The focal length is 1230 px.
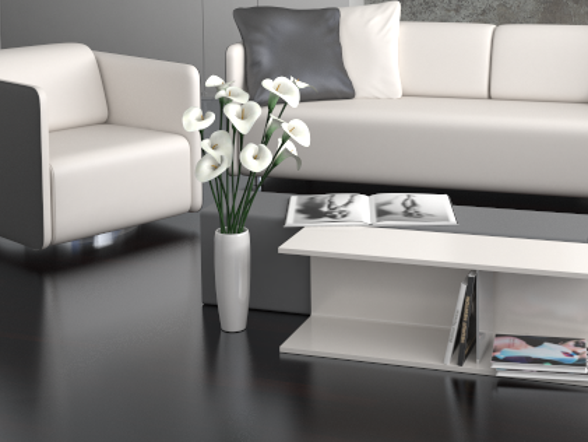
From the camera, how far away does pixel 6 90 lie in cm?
467

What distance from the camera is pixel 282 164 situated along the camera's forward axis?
5642mm

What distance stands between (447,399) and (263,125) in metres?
2.43

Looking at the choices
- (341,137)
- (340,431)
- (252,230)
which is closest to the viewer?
(340,431)

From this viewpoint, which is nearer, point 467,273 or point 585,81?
point 467,273

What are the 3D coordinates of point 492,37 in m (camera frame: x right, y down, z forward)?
(0.96, -0.87, 5.85)

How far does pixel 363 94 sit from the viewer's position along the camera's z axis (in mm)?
5874

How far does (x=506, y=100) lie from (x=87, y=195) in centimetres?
213

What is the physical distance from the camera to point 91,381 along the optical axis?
3.63 m

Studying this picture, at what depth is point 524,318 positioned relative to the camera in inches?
150

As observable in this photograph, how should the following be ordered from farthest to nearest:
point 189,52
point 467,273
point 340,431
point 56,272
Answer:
point 189,52 → point 56,272 → point 467,273 → point 340,431

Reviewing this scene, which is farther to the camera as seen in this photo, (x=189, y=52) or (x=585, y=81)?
(x=189, y=52)

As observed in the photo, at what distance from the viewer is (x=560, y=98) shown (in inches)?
224

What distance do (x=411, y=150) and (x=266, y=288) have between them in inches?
59.6

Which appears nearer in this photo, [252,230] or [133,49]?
[252,230]

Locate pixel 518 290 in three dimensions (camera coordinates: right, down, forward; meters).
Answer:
(0.68, 0.20, 3.79)

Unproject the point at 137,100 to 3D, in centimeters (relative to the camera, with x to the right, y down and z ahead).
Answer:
(-67, -51, 527)

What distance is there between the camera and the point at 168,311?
164 inches

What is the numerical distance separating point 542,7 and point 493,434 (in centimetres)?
498

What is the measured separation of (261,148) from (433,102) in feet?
7.32

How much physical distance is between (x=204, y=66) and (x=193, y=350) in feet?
15.1

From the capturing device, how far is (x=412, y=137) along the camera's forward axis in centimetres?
540

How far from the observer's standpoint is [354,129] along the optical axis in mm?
5483
